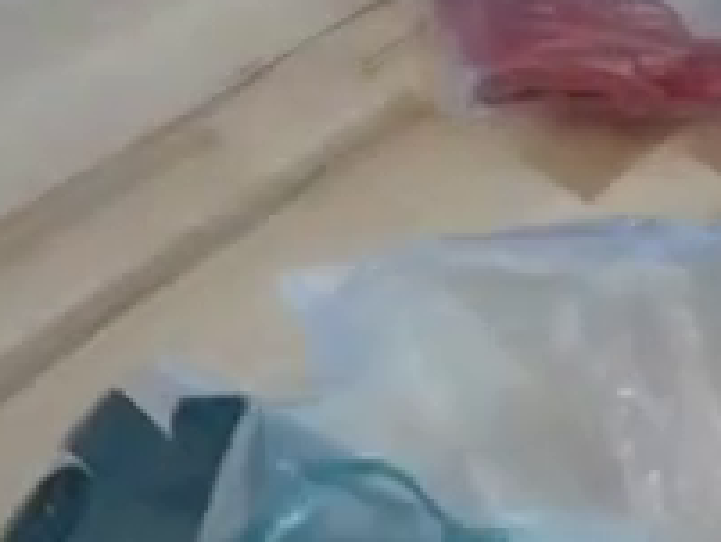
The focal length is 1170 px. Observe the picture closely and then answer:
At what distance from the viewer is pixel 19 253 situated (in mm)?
422

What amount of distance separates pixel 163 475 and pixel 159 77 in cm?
20.2

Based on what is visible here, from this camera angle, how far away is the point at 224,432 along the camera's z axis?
333mm

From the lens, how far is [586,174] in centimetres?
45.0

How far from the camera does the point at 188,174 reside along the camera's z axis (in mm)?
446

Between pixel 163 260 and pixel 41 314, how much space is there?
0.041 metres

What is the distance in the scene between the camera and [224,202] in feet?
1.435

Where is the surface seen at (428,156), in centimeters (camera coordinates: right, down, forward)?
(2.7, -4.3, 45.4)

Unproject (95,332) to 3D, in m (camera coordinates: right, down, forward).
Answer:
(-0.080, 0.021, 0.402)

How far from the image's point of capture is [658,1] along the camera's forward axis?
1.589 ft

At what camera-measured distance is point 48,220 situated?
0.431 meters

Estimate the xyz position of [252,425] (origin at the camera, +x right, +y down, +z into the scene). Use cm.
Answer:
(-2.7, 4.2, 32.7)

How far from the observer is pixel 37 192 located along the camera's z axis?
0.439 meters

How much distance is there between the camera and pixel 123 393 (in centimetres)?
33.6

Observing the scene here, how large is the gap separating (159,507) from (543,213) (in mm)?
190
